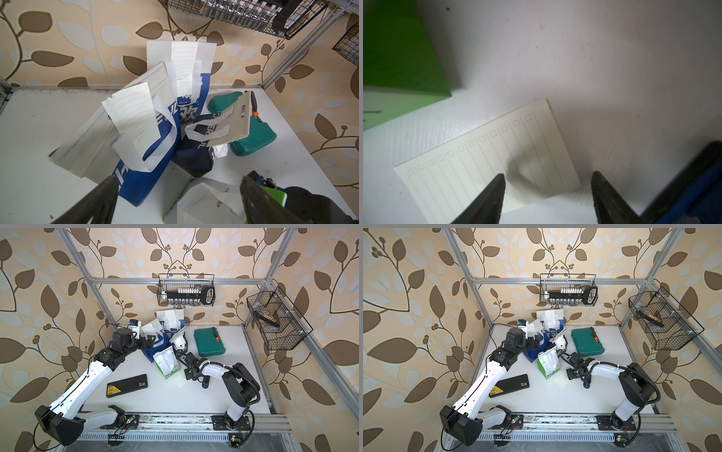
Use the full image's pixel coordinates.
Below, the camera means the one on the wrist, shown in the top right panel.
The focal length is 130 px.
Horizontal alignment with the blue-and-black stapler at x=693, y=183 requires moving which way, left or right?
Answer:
right
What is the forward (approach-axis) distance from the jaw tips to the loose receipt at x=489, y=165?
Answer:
1.0 centimeters
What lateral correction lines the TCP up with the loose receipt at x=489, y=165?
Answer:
4.6 centimeters to the left
